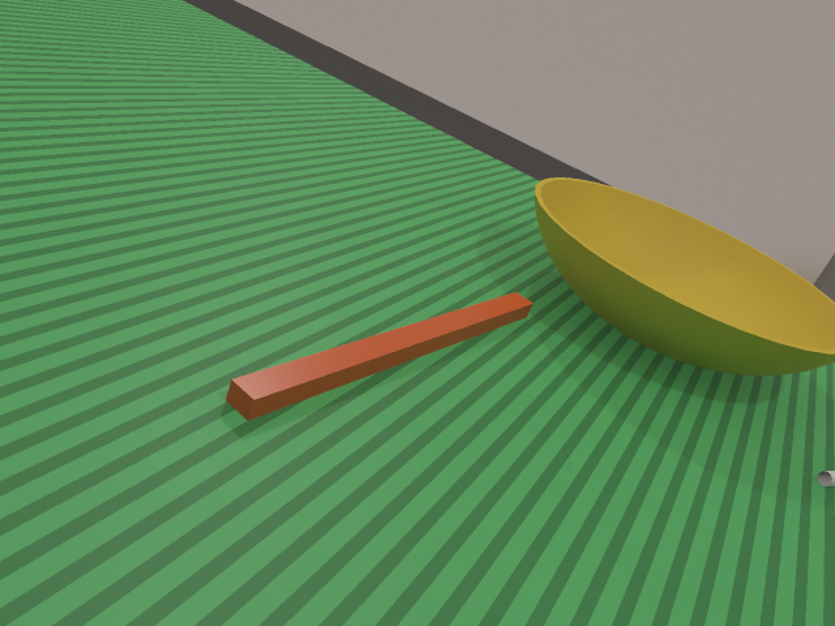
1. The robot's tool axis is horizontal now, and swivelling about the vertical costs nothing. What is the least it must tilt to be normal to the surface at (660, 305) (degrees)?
26°
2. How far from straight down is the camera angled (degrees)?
64°
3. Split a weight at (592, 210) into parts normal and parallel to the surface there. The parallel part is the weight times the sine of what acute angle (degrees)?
54°
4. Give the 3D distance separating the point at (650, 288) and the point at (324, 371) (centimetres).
14.8 centimetres
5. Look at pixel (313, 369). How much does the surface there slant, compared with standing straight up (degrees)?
90°
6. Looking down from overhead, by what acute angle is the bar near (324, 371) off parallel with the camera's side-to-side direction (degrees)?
51°
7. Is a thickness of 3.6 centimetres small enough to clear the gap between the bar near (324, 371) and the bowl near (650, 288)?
no
